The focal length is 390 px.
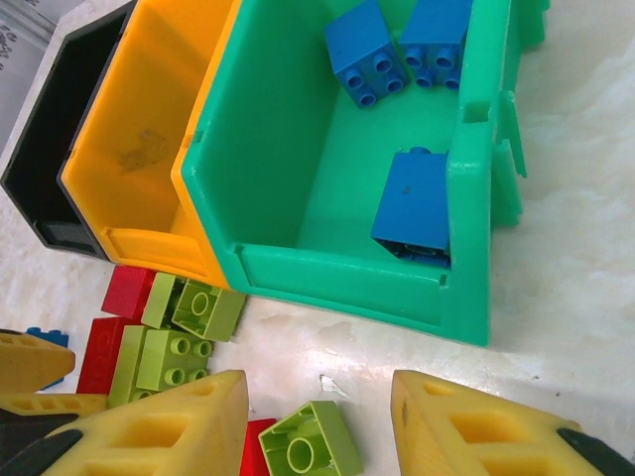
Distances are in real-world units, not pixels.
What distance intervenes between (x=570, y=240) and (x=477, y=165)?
0.262 feet

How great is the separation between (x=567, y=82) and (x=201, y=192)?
165mm

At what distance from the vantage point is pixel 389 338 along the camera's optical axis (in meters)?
0.177

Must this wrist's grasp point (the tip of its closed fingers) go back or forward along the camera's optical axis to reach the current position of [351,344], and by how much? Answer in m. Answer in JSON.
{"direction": "forward", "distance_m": 0.093}

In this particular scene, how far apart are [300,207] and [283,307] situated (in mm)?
56

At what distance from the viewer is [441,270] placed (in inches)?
5.09

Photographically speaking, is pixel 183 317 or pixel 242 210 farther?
pixel 183 317

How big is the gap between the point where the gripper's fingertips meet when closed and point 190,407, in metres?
0.033

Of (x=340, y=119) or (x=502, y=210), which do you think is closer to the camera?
(x=502, y=210)

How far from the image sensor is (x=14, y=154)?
310 millimetres

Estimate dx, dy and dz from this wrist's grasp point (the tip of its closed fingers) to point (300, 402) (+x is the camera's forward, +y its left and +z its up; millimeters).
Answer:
(98, 9, -43)

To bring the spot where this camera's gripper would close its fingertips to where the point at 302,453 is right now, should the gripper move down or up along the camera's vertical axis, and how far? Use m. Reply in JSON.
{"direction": "down", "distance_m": 0.054}

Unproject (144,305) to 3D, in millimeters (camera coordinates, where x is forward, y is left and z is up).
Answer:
(241, 108, -40)

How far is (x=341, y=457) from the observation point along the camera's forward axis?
153mm

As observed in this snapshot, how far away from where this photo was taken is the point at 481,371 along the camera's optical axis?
15.2 cm

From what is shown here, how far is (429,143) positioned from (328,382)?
0.127 meters

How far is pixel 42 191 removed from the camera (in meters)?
0.324

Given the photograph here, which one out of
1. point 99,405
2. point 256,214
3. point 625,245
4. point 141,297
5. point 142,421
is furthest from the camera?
point 141,297

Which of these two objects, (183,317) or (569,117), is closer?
(569,117)

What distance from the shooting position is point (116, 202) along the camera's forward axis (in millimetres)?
255

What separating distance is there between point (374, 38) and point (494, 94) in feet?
0.363

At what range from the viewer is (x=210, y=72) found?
180 mm

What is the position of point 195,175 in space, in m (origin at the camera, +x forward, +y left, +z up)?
(0.160, 0.050, 0.028)

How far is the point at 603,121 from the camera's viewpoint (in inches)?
6.17

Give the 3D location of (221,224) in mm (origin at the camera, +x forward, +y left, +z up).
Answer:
(172, 42, 8)

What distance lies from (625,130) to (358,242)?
0.389 ft

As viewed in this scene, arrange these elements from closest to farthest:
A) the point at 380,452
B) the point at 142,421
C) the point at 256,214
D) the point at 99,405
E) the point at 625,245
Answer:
the point at 142,421 < the point at 625,245 < the point at 380,452 < the point at 256,214 < the point at 99,405
